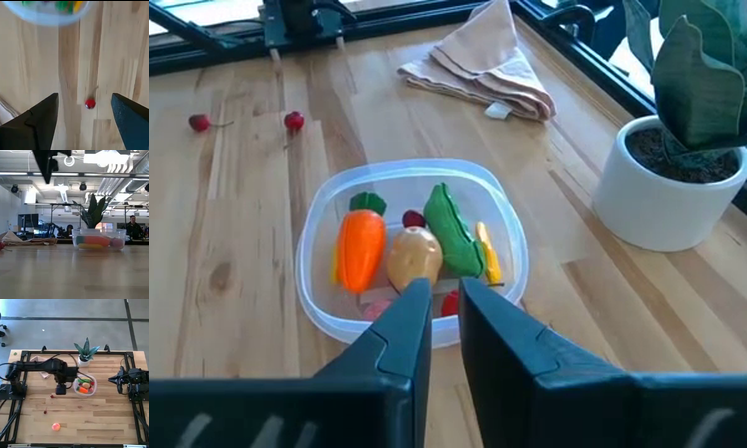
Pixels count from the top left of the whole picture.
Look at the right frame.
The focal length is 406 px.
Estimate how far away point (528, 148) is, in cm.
47.6
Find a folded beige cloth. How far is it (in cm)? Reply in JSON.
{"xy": [484, 63], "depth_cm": 60.5}
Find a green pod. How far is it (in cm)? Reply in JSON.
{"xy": [454, 230], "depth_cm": 34.3}
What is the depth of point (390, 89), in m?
0.591
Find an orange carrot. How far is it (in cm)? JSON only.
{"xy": [360, 244], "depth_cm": 34.0}
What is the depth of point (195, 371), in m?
0.309
